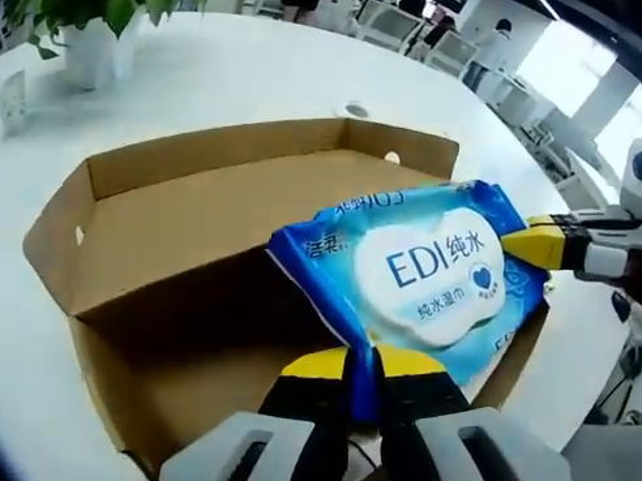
Of point [405, 207] and point [244, 192], the more remote from the camera is point [244, 192].
Straight-line distance, point [394, 20] to the open cardboard shoe box at [185, 222]: 100.5 inches.
Point [394, 20] and point [368, 326] differ in depth, and the closer of them is point [368, 326].
